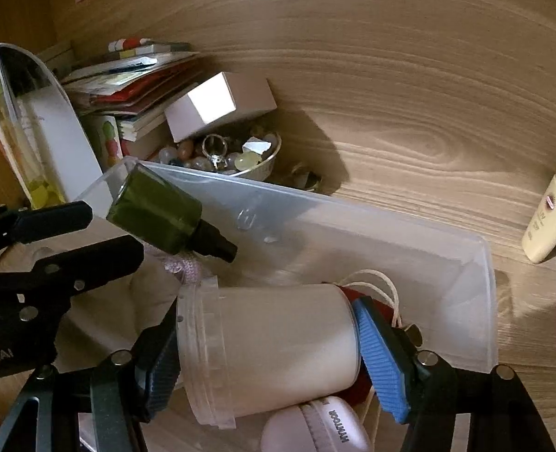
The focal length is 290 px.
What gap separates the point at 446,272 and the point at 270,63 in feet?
0.724

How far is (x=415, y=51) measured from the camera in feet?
0.581

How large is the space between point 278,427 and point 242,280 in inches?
4.82

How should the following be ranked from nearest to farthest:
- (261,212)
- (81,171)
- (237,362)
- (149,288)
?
1. (237,362)
2. (149,288)
3. (261,212)
4. (81,171)

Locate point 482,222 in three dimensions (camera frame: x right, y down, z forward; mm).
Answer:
(205, -5, 234)

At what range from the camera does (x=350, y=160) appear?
0.267 meters

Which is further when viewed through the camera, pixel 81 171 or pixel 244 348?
pixel 81 171

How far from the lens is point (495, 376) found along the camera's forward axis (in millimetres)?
61

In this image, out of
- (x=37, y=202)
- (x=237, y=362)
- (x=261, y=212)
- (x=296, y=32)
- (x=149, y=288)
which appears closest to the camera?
(x=237, y=362)

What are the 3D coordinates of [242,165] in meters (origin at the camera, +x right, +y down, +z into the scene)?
(-0.028, -0.047, 0.219)

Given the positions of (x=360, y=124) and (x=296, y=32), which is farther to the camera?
(x=360, y=124)

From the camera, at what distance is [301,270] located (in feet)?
0.676

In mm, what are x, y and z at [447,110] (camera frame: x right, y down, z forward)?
(143, -97, 197)

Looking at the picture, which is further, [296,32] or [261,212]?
[296,32]

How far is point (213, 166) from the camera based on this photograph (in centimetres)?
21.8

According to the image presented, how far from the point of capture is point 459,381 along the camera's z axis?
66mm

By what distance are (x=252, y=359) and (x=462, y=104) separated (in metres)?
0.239

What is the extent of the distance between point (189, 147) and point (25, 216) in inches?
6.15

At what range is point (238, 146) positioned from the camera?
232 mm

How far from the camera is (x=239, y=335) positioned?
9.5 cm

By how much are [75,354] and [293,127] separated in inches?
9.97

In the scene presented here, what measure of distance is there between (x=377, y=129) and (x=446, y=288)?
15.0 centimetres

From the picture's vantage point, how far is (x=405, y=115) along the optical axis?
217 millimetres
